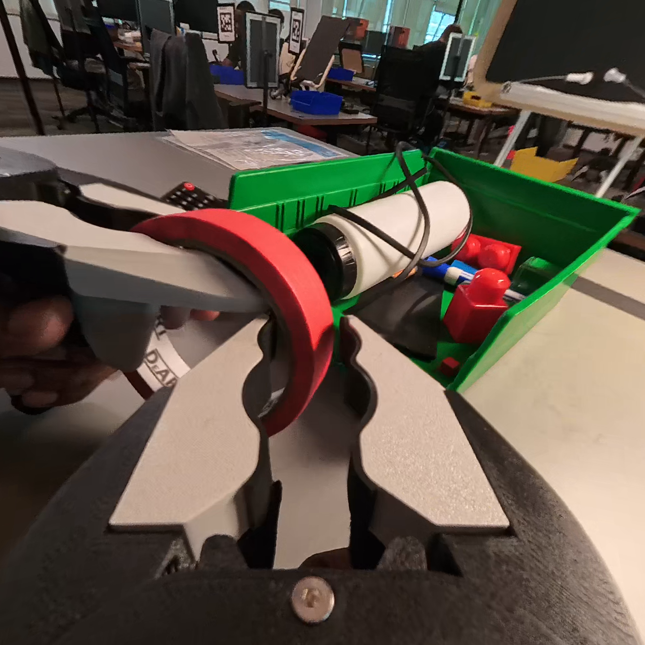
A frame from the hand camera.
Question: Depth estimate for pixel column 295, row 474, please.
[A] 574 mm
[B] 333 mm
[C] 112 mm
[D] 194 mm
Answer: [D] 194 mm

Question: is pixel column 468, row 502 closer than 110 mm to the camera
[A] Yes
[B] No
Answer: [A] Yes

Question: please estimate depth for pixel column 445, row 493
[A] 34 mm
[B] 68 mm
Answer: [B] 68 mm

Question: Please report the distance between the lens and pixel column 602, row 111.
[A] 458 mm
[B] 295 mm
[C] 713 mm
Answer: [A] 458 mm

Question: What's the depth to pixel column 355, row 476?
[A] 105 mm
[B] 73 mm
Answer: [B] 73 mm

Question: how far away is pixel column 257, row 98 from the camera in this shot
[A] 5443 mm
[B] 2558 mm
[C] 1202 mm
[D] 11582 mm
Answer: [B] 2558 mm

